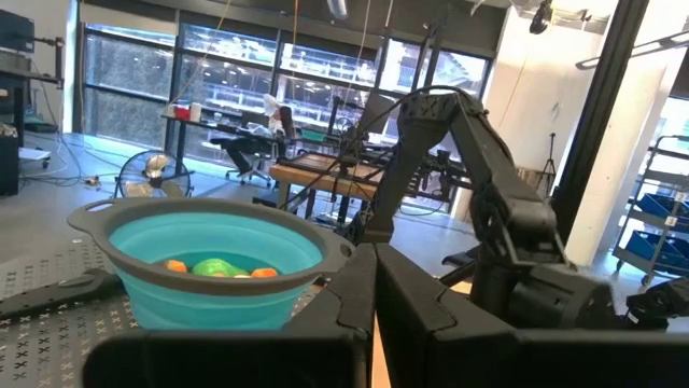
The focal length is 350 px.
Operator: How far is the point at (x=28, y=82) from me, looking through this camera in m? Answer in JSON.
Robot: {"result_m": 3.43}
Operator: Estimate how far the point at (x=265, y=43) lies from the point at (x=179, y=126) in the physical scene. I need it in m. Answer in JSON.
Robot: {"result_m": 1.42}
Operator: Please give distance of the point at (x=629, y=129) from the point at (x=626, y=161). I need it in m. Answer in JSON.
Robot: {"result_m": 0.32}
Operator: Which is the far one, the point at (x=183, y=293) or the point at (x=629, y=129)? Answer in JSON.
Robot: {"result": "point at (x=629, y=129)"}
